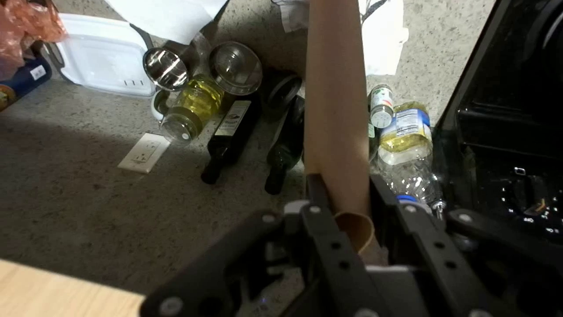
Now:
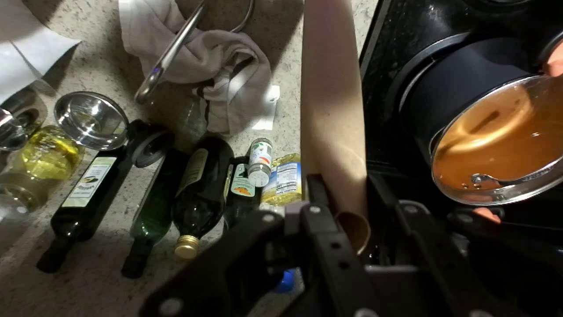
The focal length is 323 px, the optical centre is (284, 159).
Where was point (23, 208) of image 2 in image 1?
[187, 134]
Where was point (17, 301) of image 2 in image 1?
[187, 202]
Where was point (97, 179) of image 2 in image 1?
[239, 116]
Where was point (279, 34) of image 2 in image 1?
out of view
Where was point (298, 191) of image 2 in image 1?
[420, 133]
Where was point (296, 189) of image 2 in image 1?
[418, 130]
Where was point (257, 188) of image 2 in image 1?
[376, 130]
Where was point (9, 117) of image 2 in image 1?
[177, 61]
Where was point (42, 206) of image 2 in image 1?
[198, 136]
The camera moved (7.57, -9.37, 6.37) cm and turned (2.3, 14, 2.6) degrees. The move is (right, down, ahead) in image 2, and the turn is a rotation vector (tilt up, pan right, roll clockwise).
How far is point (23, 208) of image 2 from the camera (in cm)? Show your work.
In image 1: (187, 134)
Lens distortion: small
Without the rotation = (187, 134) rotated by (-2.3, -14, -2.6) degrees = (92, 152)
Shift in x = 92 − 23 = 69 px
Pixels from centre = 92 − 284 = -192 px
Depth = (focal length × move right − pixels from centre × move ahead) / shift = (323 × 7.57 − (-192) × 6.37) / 69 = (2445.11 − (-1223.04)) / 69 = 3668.15 / 69 = 53.2 cm
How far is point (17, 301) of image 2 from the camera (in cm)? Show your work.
In image 1: (187, 202)
Lens distortion: small
Without the rotation = (187, 202) rotated by (-2.3, -14, -2.6) degrees = (94, 228)
Shift in x = 94 − 17 = 77 px
Pixels from centre = 94 − 284 = -190 px
Depth = (focal length × move right − pixels from centre × move ahead) / shift = (323 × 7.57 − (-190) × 6.37) / 77 = (2445.11 − (-1210.3)) / 77 = 3655.41 / 77 = 47.5 cm
